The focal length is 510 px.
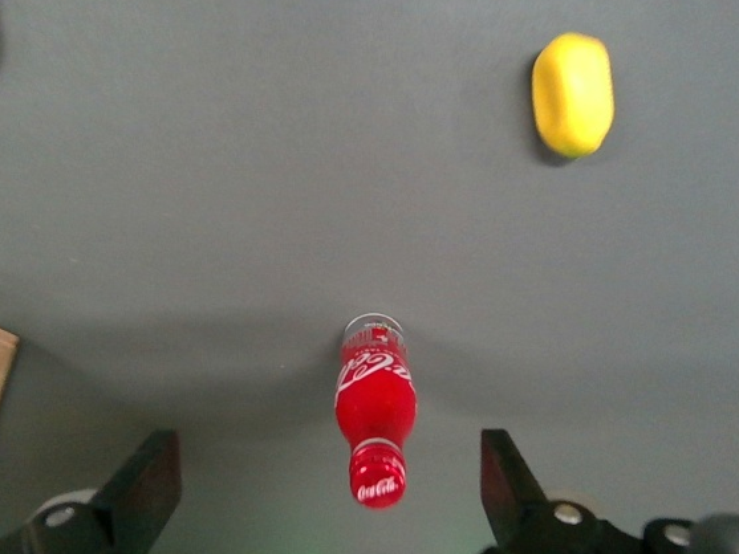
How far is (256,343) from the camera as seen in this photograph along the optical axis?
423 mm

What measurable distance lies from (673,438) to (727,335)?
0.10 metres

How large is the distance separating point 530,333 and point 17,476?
1.528ft

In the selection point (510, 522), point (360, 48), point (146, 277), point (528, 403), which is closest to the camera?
point (510, 522)

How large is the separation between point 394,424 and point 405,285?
15.3cm

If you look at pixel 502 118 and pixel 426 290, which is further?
pixel 426 290

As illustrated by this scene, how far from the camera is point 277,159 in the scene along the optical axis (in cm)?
38.8

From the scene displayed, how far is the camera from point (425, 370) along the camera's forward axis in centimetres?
43.4

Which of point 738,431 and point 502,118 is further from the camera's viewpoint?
point 738,431

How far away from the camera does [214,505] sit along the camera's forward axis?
460 millimetres

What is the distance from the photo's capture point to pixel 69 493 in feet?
1.49

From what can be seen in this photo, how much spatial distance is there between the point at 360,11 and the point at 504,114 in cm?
13.1

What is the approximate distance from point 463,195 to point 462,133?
0.155 feet

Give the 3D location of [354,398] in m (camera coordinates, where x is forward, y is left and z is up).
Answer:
(0.298, 0.009, -0.070)

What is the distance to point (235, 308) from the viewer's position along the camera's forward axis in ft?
1.36

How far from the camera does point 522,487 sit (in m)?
0.11

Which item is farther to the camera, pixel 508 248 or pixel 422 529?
pixel 422 529

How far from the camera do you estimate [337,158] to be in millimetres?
389

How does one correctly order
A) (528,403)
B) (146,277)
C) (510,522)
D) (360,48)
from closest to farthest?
(510,522), (360,48), (146,277), (528,403)

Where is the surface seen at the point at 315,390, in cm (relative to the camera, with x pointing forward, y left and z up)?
(43.5, 4.6, -9.6)

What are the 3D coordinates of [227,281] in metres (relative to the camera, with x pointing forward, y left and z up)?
(0.410, 0.114, -0.004)

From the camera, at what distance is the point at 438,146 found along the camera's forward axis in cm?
38.9

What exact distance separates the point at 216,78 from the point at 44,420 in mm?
327
